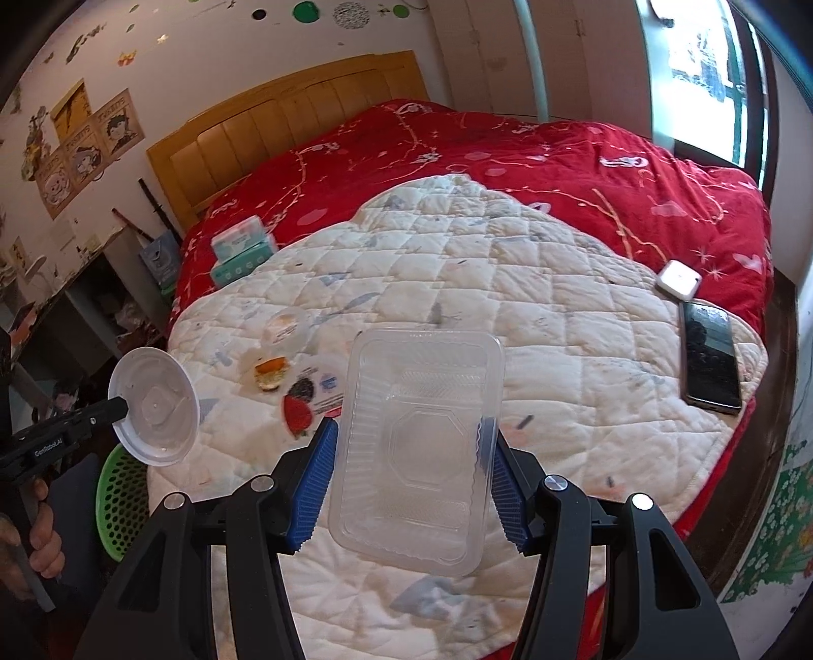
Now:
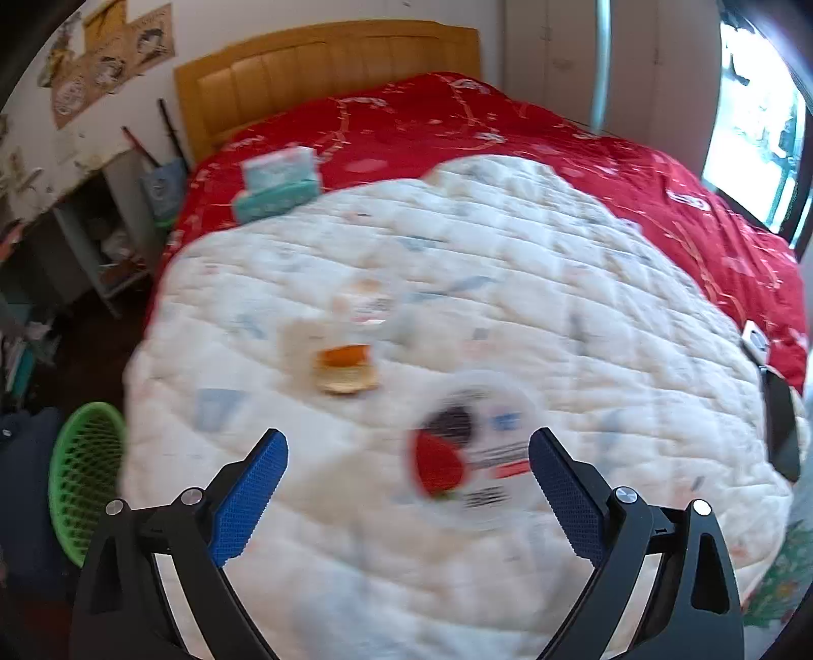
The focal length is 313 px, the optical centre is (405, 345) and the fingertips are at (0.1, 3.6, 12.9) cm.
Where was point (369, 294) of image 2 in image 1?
[286, 324]
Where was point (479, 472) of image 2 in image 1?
[318, 416]
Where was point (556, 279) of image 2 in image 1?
[433, 279]
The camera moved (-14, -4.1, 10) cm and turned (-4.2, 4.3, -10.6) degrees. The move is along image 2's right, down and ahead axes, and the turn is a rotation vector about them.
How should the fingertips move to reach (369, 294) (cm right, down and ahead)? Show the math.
Same point in image 1: (286, 324)
Lens distortion: too large to triangulate
Depth: about 25.8 cm
Right of the camera = (x - centre x) * depth / focal length = (369 - 405) * 25.8 / 313 = -3.0 cm
Down from the camera = (y - centre y) * depth / focal length = (294 - 345) * 25.8 / 313 = -4.2 cm
Offset = (right, down, depth) - fingertips = (-3.0, -4.2, 25.8) - (0.1, 3.6, 12.9) = (-3.1, -7.8, 12.9) cm
Would the fingertips close on that exact spot? no
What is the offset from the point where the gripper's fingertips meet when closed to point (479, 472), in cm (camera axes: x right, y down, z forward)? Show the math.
Same point in image 1: (318, 416)
Lens distortion: too large to triangulate
Depth: about 15.0 cm
Right of the camera: about 3.9 cm
Down from the camera: about 6.6 cm
Offset = (right, down, depth) - fingertips = (3.9, 6.6, 15.0) - (0.1, 3.6, 12.9) = (3.8, 3.0, 2.1) cm
Would the fingertips close on that exact spot? no
